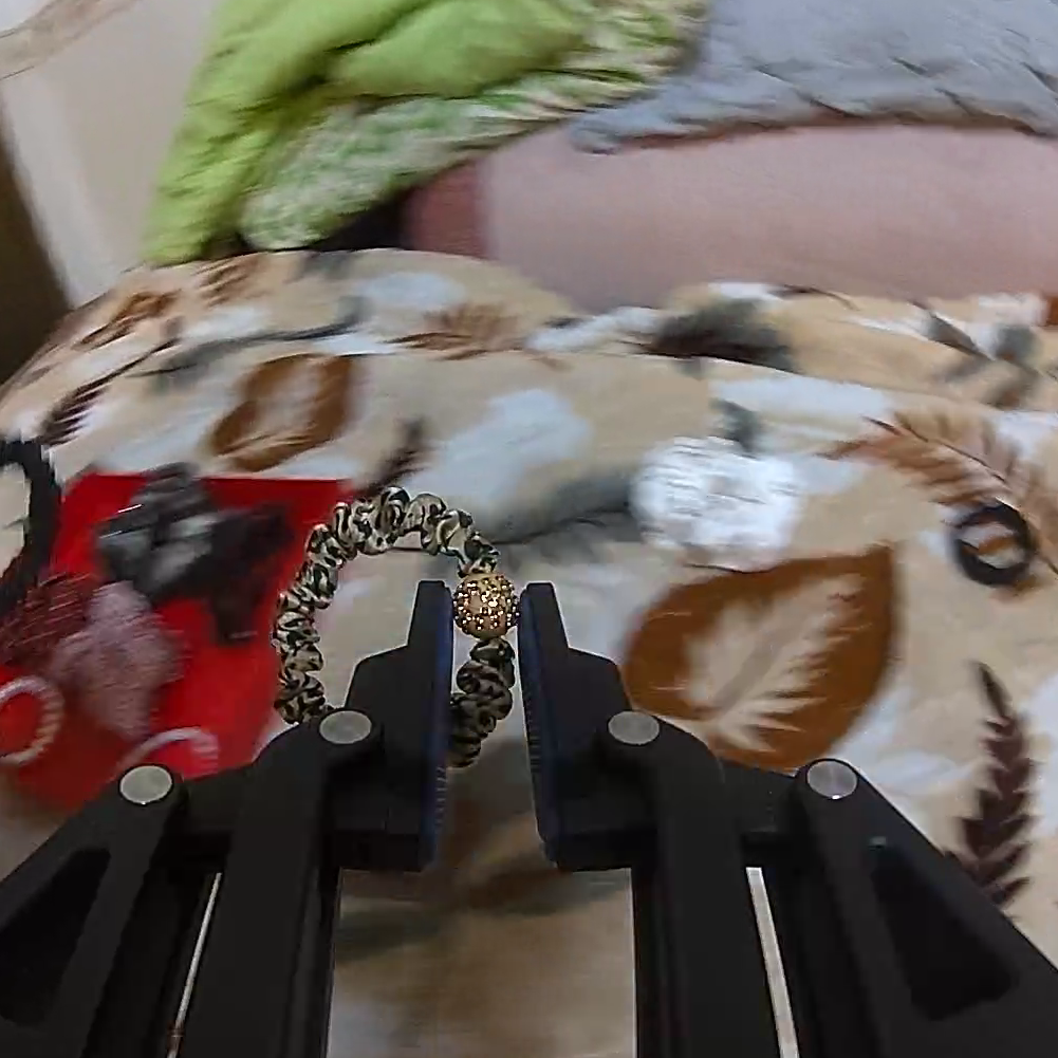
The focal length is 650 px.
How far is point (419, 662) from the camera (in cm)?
9.6
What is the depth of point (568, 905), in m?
0.190
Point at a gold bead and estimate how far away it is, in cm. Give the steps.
Position in the image: (485, 599)
Endpoints: (485, 572), (485, 638)
Span in the image = 638 - 572 = 66 px
Real span ≈ 1.3 cm
Distance from the camera = focal length · real span / span in the image = 650 · 1.3 / 66 = 12.8 cm
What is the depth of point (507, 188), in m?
0.545
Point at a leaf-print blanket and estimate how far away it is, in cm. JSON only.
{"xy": [462, 385], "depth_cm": 45.4}
